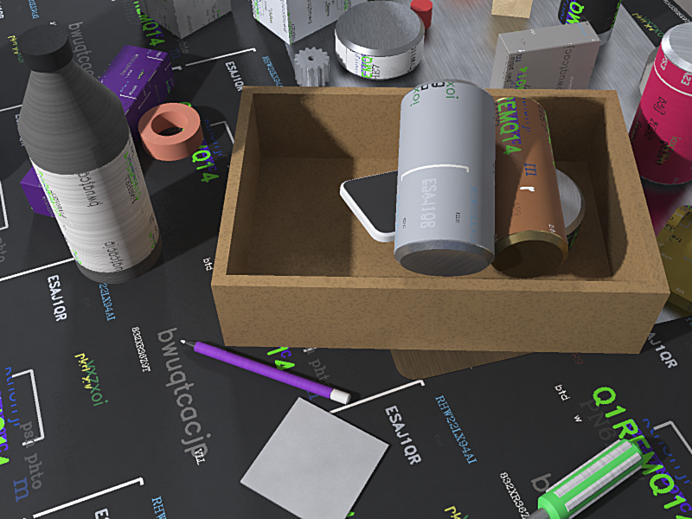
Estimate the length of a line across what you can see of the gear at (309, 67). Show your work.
Actual size ≈ 3.1 cm
Edge pixels: (295, 67), (329, 67)
Apparent size = 329 - 295 = 34 px
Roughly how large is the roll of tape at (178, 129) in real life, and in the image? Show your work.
Actual size ≈ 5.3 cm
Edge pixels: (141, 137), (201, 125)
Apparent size = √((201 - 141)² + (137 - 125)²) = 61 px
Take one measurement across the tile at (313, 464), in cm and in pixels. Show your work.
Actual size ≈ 7.0 cm
Edge pixels: (287, 509), (341, 419)
Apparent size = √((341 - 287)² + (509 - 419)²) = 105 px
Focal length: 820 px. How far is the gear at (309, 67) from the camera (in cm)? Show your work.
Depth = focal length · actual size / apparent size = 820 · 3.1 / 34 = 74.8 cm
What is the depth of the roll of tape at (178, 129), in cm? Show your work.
Depth = focal length · actual size / apparent size = 820 · 5.3 / 61 = 71.2 cm
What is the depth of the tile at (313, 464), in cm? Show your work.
Depth = focal length · actual size / apparent size = 820 · 7.0 / 105 = 54.7 cm
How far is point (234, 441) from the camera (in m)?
0.552
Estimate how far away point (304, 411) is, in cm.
56.3
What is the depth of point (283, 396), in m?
0.573
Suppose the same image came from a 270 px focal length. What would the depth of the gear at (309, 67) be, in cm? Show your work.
Depth = focal length · actual size / apparent size = 270 · 3.1 / 34 = 24.6 cm
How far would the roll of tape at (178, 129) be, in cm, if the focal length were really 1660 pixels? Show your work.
Depth = focal length · actual size / apparent size = 1660 · 5.3 / 61 = 144.2 cm
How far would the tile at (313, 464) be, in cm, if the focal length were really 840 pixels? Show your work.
Depth = focal length · actual size / apparent size = 840 · 7.0 / 105 = 56.0 cm
